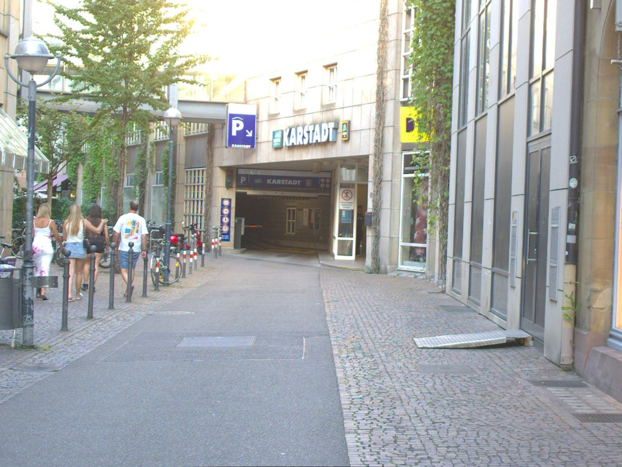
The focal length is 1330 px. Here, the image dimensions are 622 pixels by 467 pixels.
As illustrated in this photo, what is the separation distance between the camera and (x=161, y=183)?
59.8 meters

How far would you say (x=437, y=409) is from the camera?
34.3ft

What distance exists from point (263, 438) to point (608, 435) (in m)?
2.42

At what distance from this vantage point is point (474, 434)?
935 cm

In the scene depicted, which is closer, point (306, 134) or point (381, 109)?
point (381, 109)

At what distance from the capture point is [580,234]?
43.3 ft

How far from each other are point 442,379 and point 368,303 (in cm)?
1016

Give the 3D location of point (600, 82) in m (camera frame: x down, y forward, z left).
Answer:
(-1.48, 13.17, -2.85)

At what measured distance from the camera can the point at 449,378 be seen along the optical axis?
12.5 m

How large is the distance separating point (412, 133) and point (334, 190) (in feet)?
49.4

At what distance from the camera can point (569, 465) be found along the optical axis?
27.0ft

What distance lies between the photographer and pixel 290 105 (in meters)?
44.6

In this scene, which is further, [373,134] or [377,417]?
[373,134]

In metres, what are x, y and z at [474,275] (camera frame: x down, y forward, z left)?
(0.71, 22.97, -2.82)

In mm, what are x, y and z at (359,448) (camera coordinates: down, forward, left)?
(1397, 8733, -319)

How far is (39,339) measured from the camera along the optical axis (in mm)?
15183

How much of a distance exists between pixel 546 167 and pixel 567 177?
76.9 inches

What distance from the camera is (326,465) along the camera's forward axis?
811 cm

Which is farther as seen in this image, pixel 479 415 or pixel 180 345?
pixel 180 345

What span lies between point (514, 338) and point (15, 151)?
14.0m

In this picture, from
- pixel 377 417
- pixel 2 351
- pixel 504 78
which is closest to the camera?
pixel 377 417

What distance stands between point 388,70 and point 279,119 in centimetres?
931

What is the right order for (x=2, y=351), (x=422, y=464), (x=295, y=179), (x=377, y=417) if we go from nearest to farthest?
(x=422, y=464) < (x=377, y=417) < (x=2, y=351) < (x=295, y=179)
